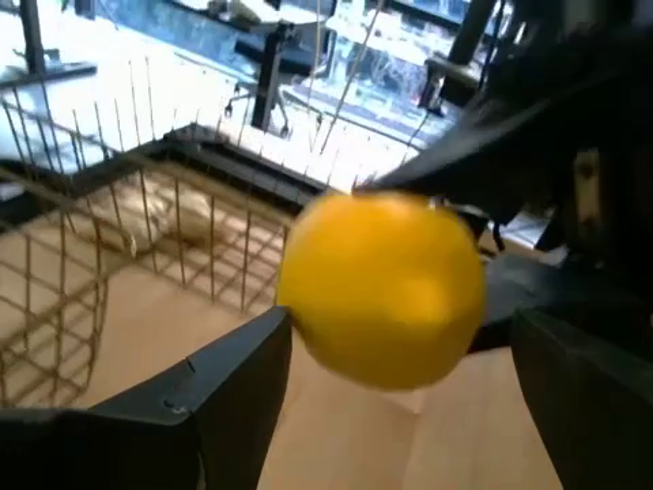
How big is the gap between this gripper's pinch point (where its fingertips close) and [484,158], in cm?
5.6

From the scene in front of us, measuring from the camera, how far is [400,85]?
3.004 m

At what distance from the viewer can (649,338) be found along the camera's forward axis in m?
0.131

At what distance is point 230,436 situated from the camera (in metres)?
0.074

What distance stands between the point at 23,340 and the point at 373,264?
0.312m

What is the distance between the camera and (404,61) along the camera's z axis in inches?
115.71

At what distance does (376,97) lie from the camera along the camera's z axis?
310.6cm

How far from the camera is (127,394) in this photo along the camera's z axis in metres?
0.064

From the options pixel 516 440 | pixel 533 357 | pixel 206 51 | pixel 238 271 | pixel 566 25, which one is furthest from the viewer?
pixel 206 51

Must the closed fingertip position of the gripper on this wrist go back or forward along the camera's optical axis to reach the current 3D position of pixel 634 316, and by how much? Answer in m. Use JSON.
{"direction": "forward", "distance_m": 0.021}

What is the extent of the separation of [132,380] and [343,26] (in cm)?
306.7

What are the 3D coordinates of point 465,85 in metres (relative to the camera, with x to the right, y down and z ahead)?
(0.246, -0.282, 0.766)

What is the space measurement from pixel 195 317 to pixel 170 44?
3.258 meters

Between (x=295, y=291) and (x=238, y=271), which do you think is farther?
(x=238, y=271)

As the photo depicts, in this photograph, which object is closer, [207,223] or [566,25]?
[566,25]

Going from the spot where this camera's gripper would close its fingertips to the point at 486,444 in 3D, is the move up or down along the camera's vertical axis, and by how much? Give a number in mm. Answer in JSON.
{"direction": "down", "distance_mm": 136}

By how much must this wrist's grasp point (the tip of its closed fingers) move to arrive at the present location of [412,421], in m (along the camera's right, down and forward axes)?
(0.051, 0.117, 0.229)

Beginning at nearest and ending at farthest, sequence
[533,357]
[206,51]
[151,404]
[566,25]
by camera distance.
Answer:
1. [151,404]
2. [533,357]
3. [566,25]
4. [206,51]

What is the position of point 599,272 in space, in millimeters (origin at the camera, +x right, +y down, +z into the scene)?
(101, 10, 156)

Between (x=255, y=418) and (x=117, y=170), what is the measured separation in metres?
0.466

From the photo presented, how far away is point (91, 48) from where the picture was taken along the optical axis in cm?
285.0

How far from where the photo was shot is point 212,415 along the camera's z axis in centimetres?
6.7

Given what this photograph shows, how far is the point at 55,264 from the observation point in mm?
376

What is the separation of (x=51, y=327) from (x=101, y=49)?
122.33 inches

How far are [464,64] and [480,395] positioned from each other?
65.1 centimetres

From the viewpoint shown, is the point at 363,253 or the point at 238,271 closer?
the point at 363,253

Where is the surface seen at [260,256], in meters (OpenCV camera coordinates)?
(-0.067, 0.012, 0.454)
